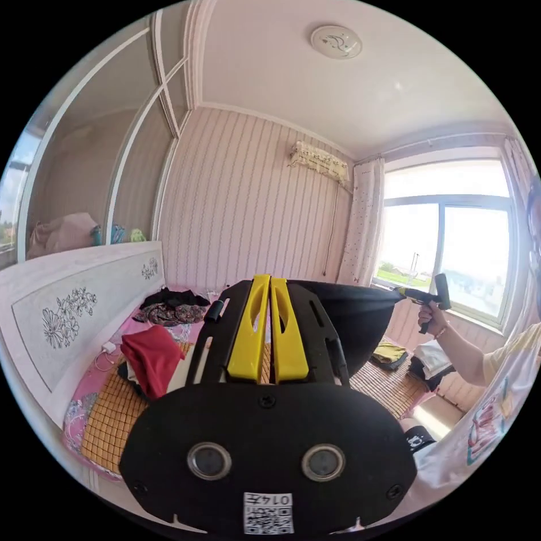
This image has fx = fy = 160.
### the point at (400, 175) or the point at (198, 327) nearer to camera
The point at (198, 327) is nearer the lens.

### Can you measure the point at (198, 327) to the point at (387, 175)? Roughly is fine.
It's about 3.4 m.

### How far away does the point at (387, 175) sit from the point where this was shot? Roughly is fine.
Estimated at 2.0 m.

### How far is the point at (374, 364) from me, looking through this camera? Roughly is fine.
It's roughly 0.9 m from the lens.

